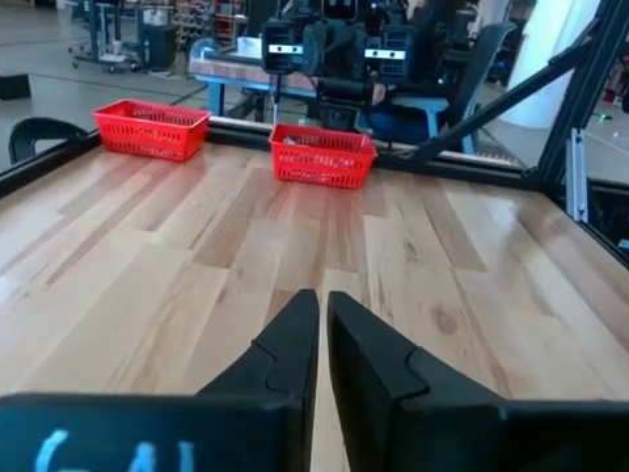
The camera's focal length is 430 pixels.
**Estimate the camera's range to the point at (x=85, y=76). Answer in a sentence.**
It's about 415.3 centimetres away.

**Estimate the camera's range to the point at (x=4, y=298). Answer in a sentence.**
It's about 31.6 centimetres away.

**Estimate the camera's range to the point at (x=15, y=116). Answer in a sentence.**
It's about 345.6 centimetres away.

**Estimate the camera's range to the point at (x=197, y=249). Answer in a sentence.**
It's about 42.1 centimetres away.

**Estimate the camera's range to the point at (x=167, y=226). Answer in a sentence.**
It's about 45.2 centimetres away.

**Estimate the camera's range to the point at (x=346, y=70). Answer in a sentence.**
It's about 52.7 centimetres away.

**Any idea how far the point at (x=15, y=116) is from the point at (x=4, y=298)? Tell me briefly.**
~404.1 centimetres

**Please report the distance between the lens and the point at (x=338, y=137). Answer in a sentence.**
The depth is 68.3 centimetres.

